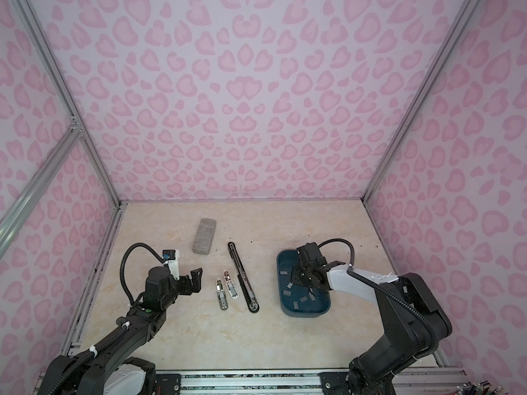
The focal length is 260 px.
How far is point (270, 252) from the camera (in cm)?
105.3
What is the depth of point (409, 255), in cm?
100.4
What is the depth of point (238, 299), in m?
0.920
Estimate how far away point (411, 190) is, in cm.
98.8
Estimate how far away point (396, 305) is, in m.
0.475
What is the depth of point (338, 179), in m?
1.182
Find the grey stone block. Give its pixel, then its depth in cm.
(202, 241), 105.0 cm
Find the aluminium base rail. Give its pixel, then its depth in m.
(412, 384), 0.760 m
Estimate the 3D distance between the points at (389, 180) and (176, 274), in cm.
97.0
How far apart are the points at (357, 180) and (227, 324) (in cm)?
86.6
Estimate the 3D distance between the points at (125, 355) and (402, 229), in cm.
106.3
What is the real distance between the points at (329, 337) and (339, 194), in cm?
68.9
